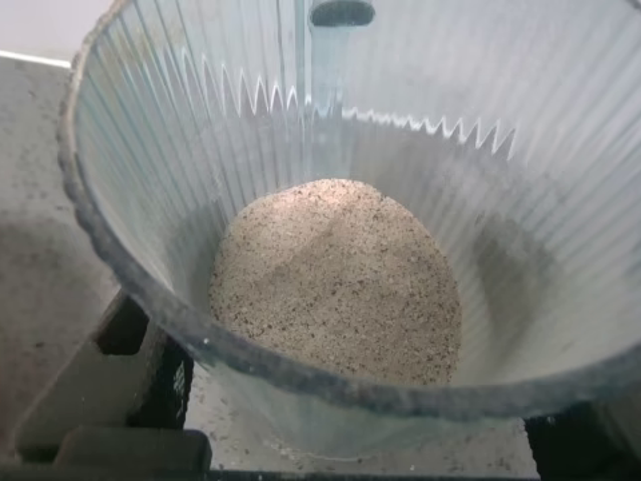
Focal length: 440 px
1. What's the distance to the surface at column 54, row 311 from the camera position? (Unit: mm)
Approximately 194 mm
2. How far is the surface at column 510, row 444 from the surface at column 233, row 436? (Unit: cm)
Approximately 11.3 cm
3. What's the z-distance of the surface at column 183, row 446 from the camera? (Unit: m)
Approximately 0.063 m
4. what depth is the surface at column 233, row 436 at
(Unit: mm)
Approximately 172 mm
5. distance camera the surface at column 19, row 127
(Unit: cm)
Approximately 25.2 cm
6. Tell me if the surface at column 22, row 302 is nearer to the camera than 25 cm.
Yes
